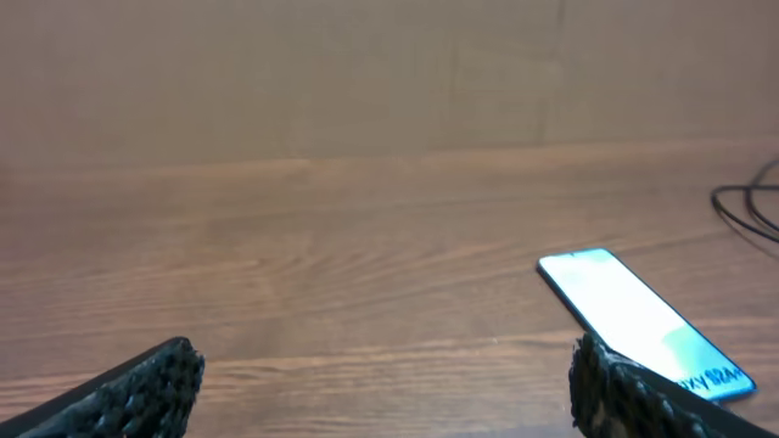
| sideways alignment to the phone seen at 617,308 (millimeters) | right by 182 |
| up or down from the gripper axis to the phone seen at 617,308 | down |
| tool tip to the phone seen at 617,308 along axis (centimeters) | 18 |
